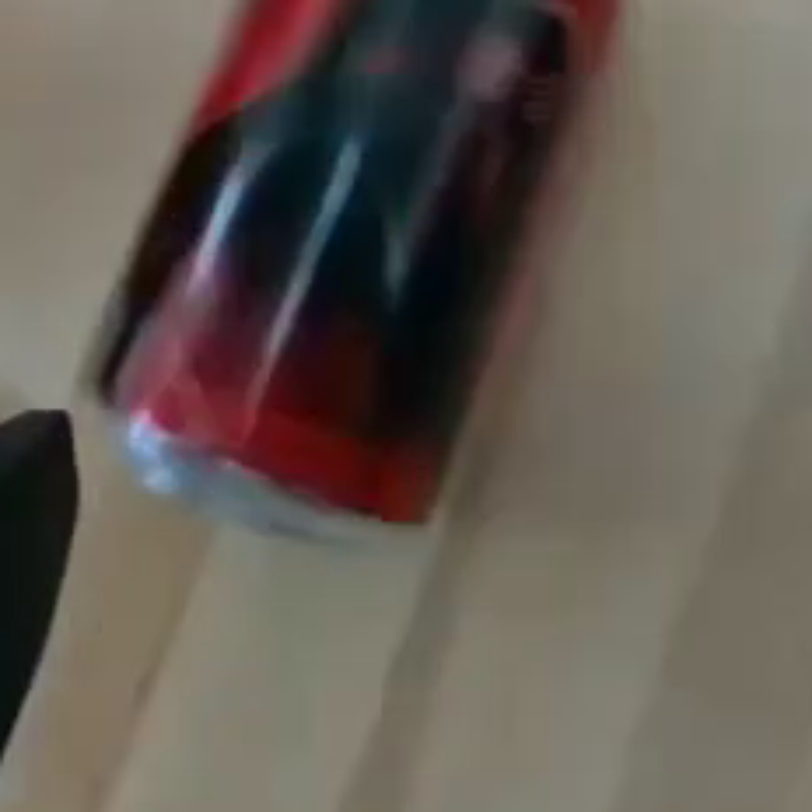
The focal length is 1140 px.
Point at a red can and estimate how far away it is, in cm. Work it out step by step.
Position in the image: (299, 327)
Edges: (203, 93), (529, 219)
Size in pixels = sqrt((529 - 203)^2 + (219 - 93)^2) = 350 px
Physical size ≈ 5.7 cm
Distance from the camera = focal length * physical size / size in pixels = 1140 * 5.7 / 350 = 18.6 cm
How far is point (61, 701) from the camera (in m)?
0.24
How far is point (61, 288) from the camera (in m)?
0.25
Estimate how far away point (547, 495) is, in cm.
22.1
